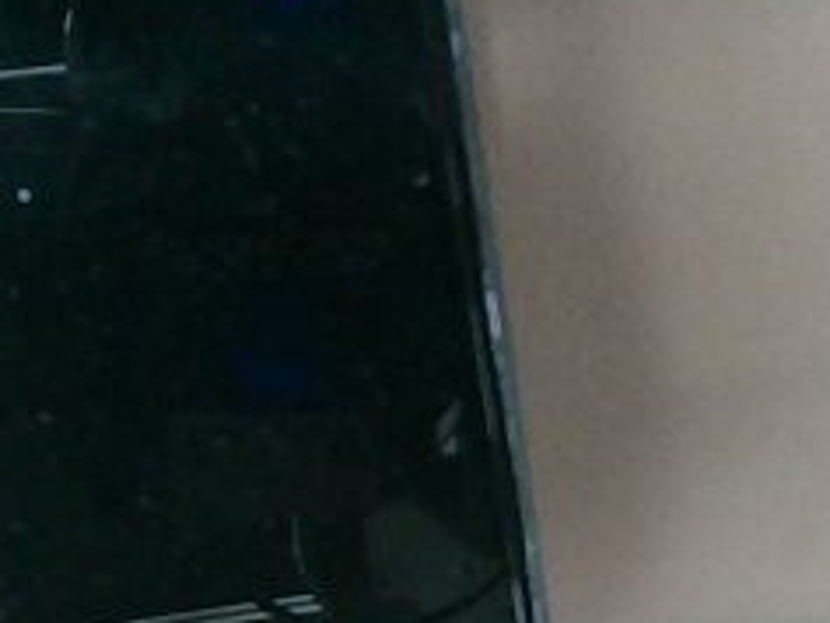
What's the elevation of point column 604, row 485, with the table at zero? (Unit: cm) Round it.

0

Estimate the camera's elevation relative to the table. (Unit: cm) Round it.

12

